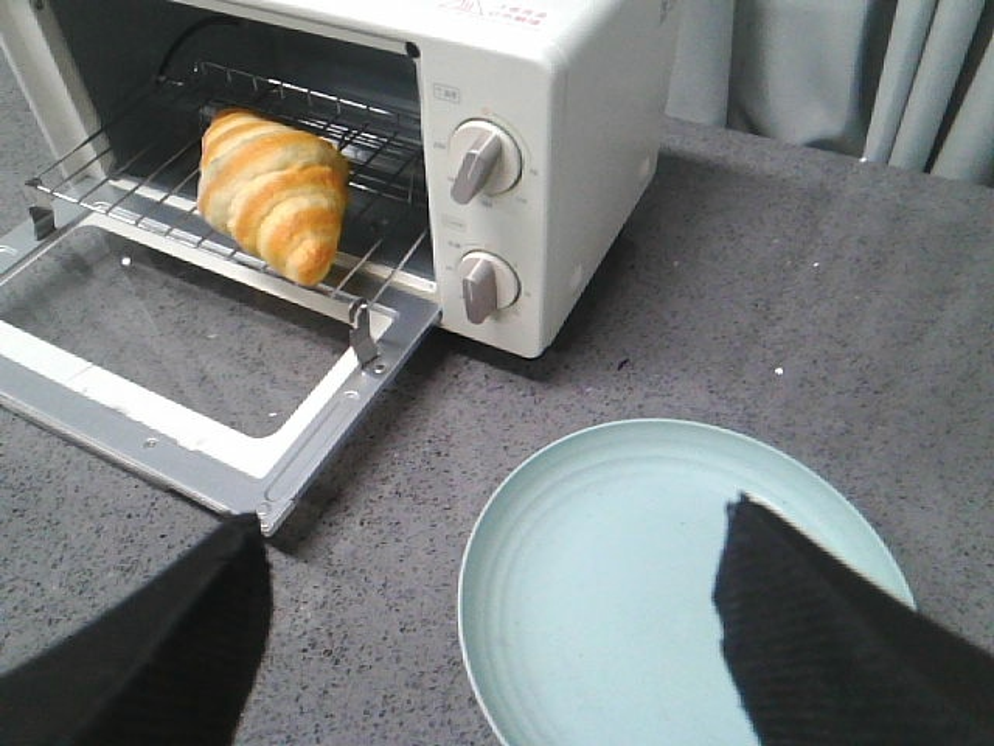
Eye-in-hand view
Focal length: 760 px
forward gap from the fingertips along the gripper's pointing direction to the plate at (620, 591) (centimetres):
19.8
forward gap from the fingertips along the gripper's pointing direction to the bread (centimetres):
30.4
the bread horizontal side vs hand:
left
